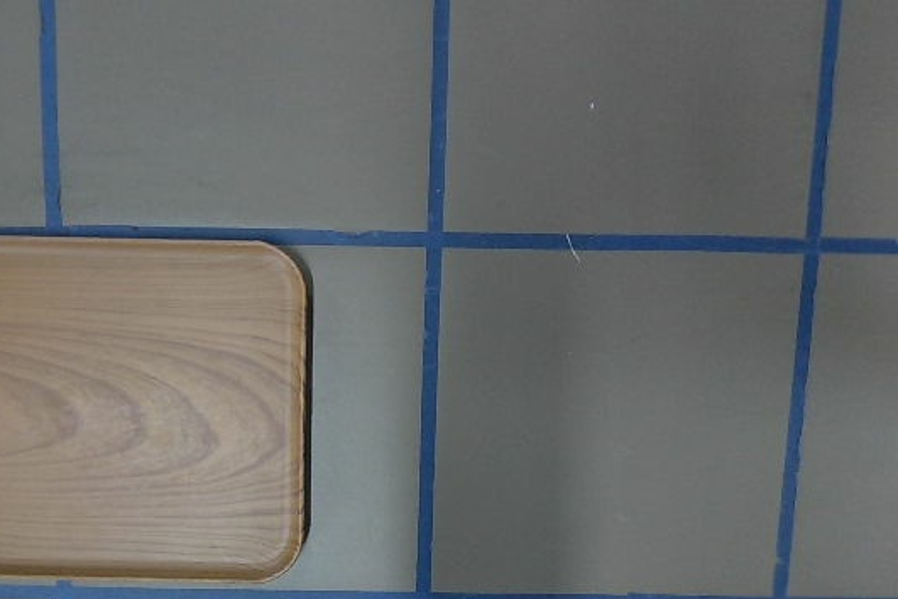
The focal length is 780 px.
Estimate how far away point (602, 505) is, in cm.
52.4
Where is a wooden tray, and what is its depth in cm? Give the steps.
Pixel: (54, 405)
Edges: (59, 574), (66, 239)
Apparent size = √((66 - 59)² + (574 - 239)²) = 335 px
Actual size ≈ 22.3 cm
Depth = focal length · actual size / apparent size = 780 · 22.3 / 335 = 51.9 cm
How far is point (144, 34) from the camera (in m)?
0.49
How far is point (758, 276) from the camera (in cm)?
50.6
